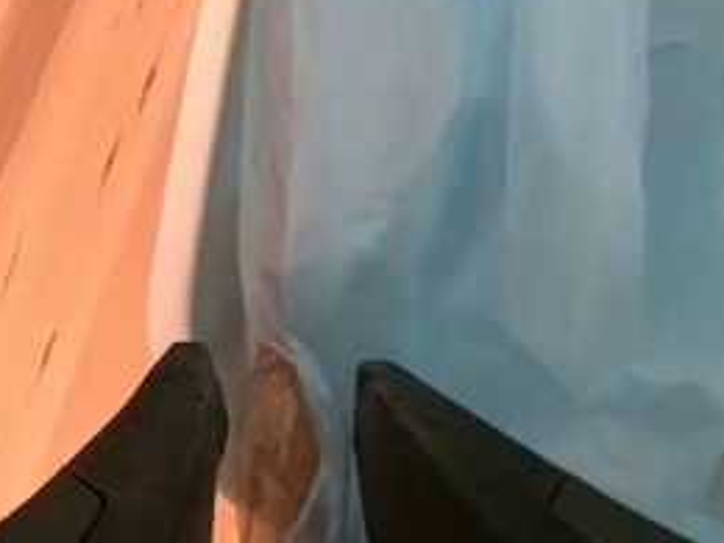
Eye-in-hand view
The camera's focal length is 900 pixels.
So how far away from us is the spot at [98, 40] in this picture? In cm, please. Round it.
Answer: Roughly 41 centimeters from the viewpoint.
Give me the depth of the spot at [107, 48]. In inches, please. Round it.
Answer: The depth is 16 inches.
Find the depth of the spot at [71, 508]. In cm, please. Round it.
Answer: Roughly 7 centimeters.
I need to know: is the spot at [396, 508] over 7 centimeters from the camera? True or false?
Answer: true
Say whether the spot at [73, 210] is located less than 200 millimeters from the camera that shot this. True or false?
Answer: false
